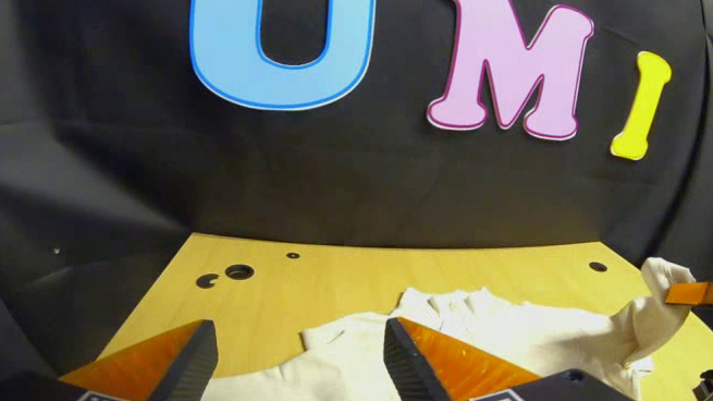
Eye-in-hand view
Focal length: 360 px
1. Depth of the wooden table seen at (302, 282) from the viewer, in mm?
622 mm or so.
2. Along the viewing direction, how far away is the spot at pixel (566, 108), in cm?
58.6 cm from the camera.
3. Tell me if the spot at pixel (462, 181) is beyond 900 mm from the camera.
No.
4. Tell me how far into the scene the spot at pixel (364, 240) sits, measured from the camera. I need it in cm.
It's about 73.1 cm away.
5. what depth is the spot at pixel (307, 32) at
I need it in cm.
46.5 cm, roughly.
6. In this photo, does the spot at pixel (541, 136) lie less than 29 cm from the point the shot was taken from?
No.
